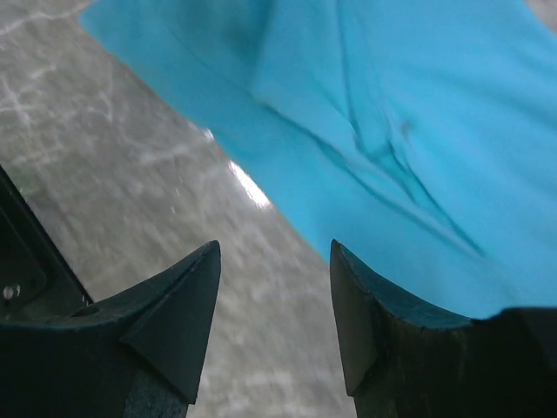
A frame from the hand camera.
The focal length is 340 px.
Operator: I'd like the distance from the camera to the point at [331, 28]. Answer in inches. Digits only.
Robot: 9.3
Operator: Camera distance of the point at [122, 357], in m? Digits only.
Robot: 0.062
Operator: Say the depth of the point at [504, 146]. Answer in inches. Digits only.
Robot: 8.8
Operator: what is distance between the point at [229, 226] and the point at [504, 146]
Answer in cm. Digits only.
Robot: 20.2
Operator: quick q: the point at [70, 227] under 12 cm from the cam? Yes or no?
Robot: No.
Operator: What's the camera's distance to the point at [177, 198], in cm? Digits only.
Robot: 27.7
